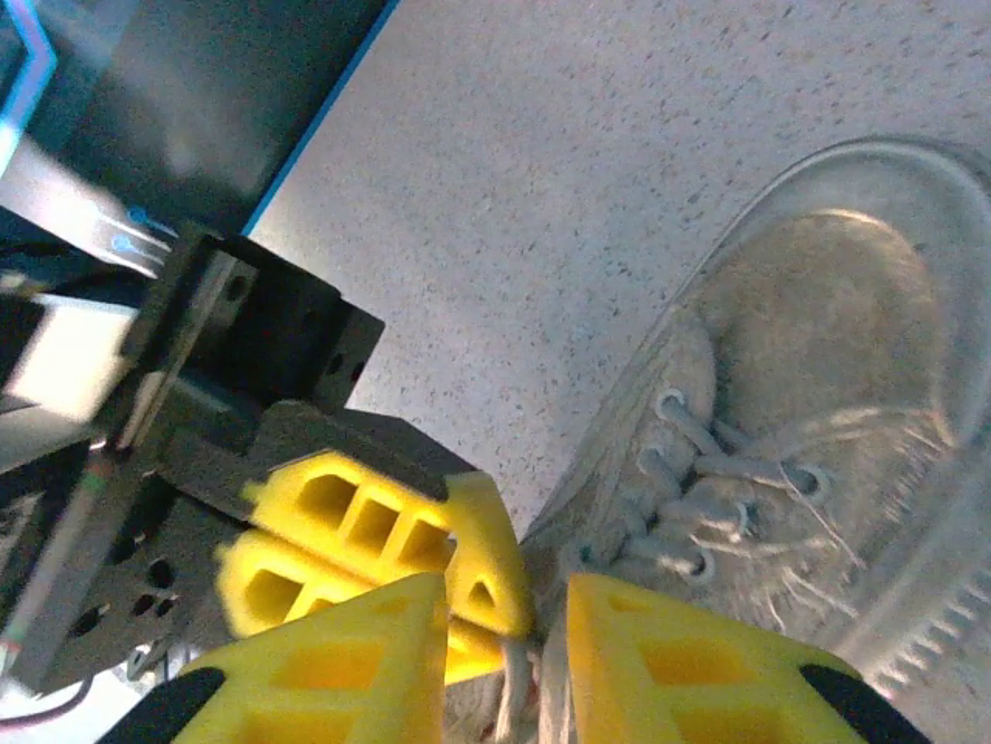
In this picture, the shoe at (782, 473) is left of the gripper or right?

Right

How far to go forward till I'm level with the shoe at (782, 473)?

0.04 m

